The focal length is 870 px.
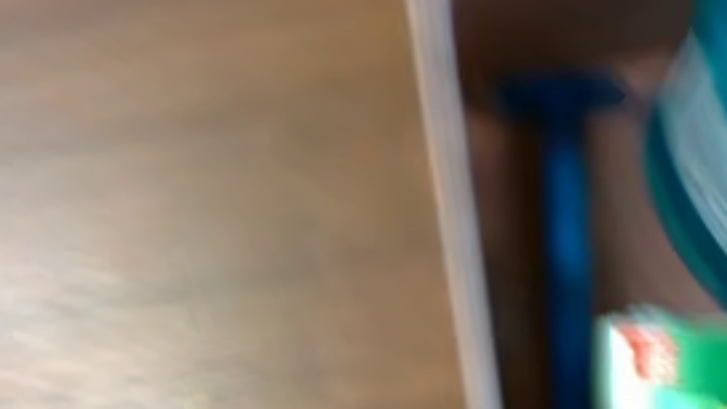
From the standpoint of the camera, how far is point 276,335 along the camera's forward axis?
273mm

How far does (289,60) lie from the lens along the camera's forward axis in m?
0.292

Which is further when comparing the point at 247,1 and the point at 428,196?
the point at 247,1

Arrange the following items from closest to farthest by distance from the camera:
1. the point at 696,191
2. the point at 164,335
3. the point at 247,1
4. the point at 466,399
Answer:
the point at 696,191 < the point at 466,399 < the point at 164,335 < the point at 247,1

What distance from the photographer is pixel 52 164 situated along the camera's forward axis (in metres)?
0.298

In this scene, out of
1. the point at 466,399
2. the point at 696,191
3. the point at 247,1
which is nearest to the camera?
the point at 696,191

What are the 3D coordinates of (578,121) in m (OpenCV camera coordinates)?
(0.068, -0.026, 0.269)

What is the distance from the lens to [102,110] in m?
0.300

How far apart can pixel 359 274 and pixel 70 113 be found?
0.108m

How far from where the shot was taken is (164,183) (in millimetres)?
290

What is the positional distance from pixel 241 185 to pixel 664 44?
13.9 centimetres

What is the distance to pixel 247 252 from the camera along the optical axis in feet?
0.921

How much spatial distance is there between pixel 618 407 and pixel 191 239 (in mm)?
146

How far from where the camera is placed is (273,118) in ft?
0.948

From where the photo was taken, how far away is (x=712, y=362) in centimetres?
19.8

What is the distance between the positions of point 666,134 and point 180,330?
0.516 ft

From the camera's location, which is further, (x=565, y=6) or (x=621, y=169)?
(x=621, y=169)

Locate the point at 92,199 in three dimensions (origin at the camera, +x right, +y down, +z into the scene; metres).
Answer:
(-0.083, -0.001, 0.293)

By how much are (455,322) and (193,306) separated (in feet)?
0.265

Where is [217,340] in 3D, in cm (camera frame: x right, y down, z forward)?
(-4.3, 4.2, 27.6)

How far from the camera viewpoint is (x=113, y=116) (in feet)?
0.979

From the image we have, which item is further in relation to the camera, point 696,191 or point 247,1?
point 247,1

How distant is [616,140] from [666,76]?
0.088 ft
